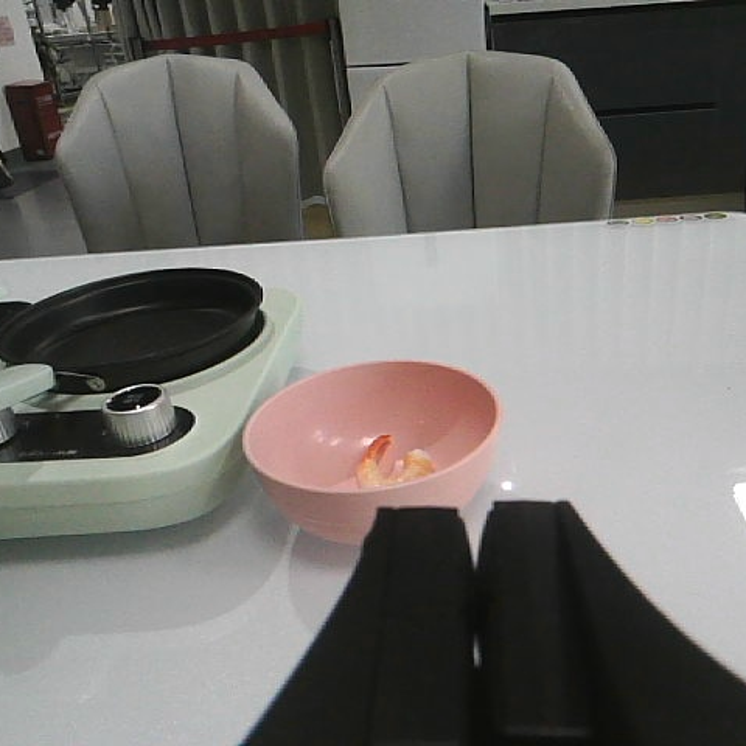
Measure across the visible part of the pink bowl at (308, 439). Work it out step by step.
Physical size ≈ 12.6 cm
Opposite edges: (263, 485), (497, 401)
Apparent size = √((497 − 263)² + (485 − 401)²) = 249 px
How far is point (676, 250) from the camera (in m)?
0.779
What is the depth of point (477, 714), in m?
0.081
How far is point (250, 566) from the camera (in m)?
0.388
